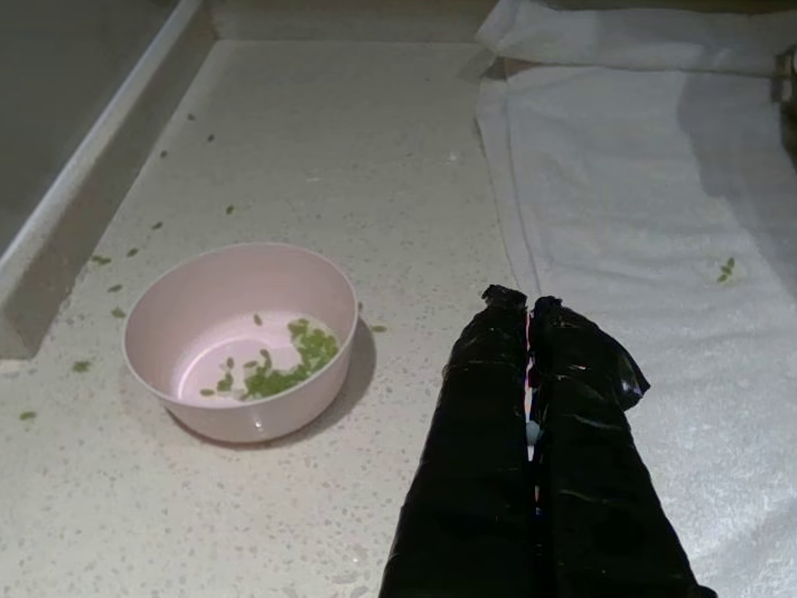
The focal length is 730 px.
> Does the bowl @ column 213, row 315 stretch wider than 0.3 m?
no
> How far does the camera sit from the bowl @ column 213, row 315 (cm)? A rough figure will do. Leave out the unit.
42
